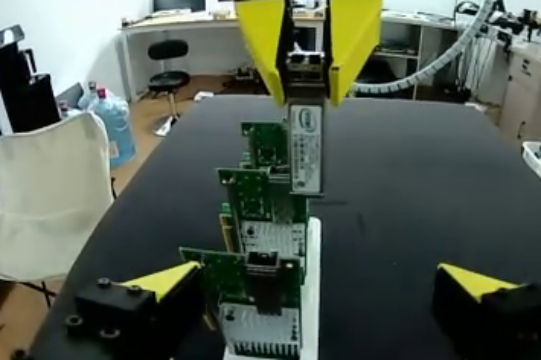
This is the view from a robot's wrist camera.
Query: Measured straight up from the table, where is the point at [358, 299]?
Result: 0.0 in
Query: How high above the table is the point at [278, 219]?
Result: 4.5 in
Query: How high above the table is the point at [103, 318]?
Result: 8.3 in
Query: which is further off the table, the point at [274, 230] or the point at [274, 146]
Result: the point at [274, 146]
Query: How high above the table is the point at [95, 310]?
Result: 8.3 in
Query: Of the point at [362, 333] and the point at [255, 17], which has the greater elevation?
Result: the point at [255, 17]
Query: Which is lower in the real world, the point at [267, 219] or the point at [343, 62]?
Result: the point at [267, 219]
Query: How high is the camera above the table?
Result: 10.9 in
